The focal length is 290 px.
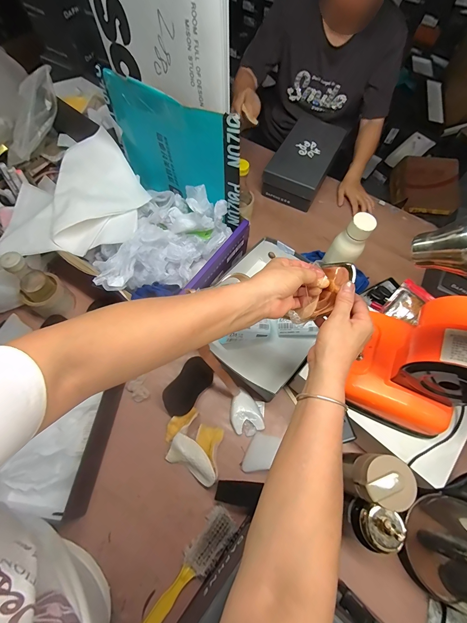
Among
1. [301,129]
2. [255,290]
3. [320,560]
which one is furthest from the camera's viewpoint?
[301,129]

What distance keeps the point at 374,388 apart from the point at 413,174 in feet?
5.680

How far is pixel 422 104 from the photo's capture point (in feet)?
6.170

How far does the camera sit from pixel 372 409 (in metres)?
0.491

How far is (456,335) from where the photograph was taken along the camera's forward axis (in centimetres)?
38.0

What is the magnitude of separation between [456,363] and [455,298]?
0.117 meters

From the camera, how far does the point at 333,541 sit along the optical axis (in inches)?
9.96

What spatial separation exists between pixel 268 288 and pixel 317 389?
0.128 meters

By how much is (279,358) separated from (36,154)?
0.831 metres

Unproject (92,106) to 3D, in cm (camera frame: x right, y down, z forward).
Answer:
(-38.8, -56.5, 78.6)

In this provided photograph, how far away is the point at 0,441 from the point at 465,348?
1.602ft

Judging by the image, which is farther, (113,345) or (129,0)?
(129,0)

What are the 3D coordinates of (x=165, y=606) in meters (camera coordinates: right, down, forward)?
(-0.112, 0.487, 0.472)

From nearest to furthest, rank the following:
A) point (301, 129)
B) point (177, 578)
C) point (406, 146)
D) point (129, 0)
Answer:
point (129, 0) → point (177, 578) → point (301, 129) → point (406, 146)

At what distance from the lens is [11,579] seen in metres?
0.200

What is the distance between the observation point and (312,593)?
0.228 metres

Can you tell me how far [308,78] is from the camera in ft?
2.990

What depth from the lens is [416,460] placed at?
1.606 ft

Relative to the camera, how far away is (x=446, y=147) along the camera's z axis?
1840 millimetres

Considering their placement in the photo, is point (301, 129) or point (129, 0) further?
point (301, 129)

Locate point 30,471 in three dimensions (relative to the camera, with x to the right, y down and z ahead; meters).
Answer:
(-0.367, 0.289, 0.516)

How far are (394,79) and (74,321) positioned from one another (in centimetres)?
111.7

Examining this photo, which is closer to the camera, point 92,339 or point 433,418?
point 92,339
